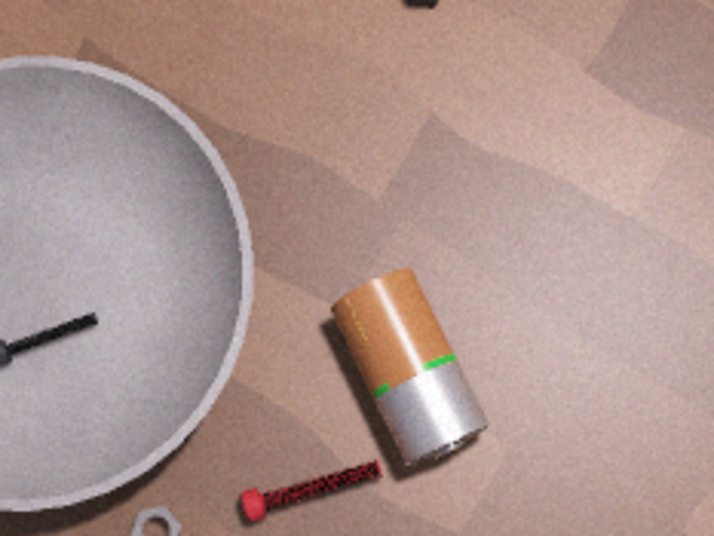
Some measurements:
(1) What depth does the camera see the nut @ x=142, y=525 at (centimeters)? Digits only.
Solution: 41.0
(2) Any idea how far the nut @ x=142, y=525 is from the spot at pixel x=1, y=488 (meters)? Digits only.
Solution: 0.042
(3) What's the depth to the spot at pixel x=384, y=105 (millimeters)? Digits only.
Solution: 441
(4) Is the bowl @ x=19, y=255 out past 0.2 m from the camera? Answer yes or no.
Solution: Yes
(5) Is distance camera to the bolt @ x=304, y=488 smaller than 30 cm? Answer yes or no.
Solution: No
